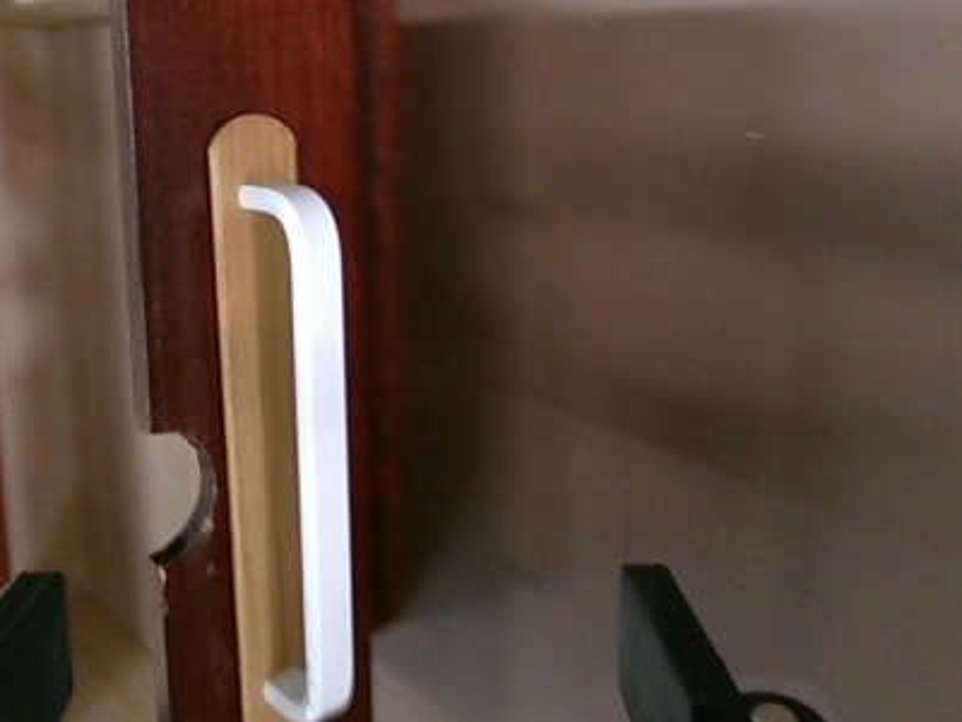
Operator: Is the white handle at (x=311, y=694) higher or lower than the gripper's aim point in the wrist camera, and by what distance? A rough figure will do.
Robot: Aligning the fingers with the white handle at (x=311, y=694), as seen in the wrist camera, takes a vertical move of 10 centimetres down.
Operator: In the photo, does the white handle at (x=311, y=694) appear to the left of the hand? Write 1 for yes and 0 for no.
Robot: 1
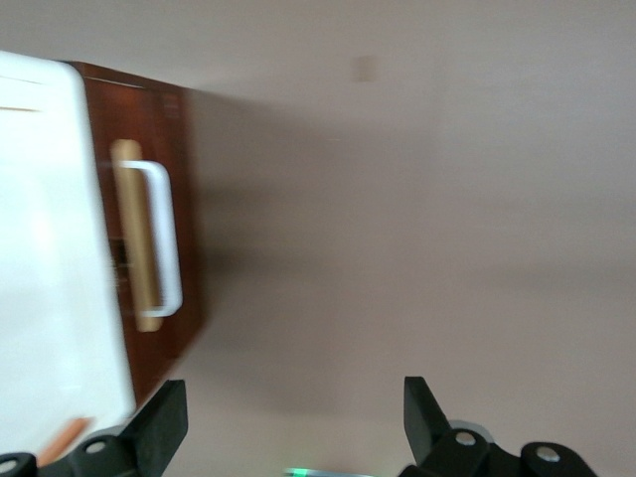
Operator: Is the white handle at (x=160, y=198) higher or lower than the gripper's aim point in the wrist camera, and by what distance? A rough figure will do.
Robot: Aligning the fingers with the white handle at (x=160, y=198), as seen in the wrist camera, takes a vertical move of 6 centimetres up.
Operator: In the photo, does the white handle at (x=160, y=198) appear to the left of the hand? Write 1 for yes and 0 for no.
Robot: 1
